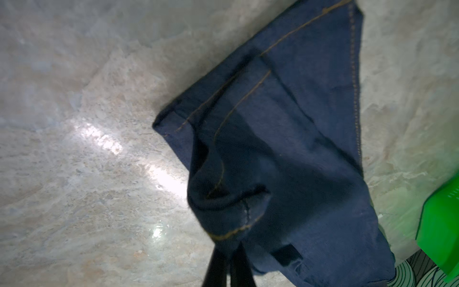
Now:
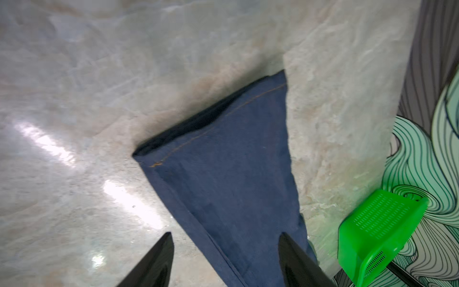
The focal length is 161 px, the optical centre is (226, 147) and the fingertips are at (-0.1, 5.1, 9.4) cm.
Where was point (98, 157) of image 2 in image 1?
[98, 122]
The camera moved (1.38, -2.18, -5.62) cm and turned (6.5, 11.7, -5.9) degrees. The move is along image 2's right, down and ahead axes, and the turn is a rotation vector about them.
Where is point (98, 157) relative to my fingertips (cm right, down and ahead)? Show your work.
Same point in image 1: (98, 122)
Lens distortion: small
With the camera's turn undone = (98, 122) rotated by (-6.5, -11.7, 5.9) degrees = (40, 120)
Disparity in x = 40 - 98 = -58 px
Pixels from centre = 40 - 226 = -186 px
Depth = (focal length * move right - pixels from centre * move ahead) / disparity = (161 * 1.38 - (-186) * (-5.62)) / (-58) = (222.18 - 1045.32) / (-58) = -823.14 / (-58) = 14.2 cm
Right of the camera = (x - centre x) * depth / focal length = (98 - 226) * 14.2 / 161 = -11.3 cm
Down from the camera = (y - centre y) * depth / focal length = (157 - 147) * 14.2 / 161 = 0.9 cm
From the fingertips = (right, down, depth) - fingertips = (-11.3, 0.9, 14.2) - (-0.1, 5.1, 9.4) = (-11.2, -4.2, 4.8) cm
Between the fingers? no
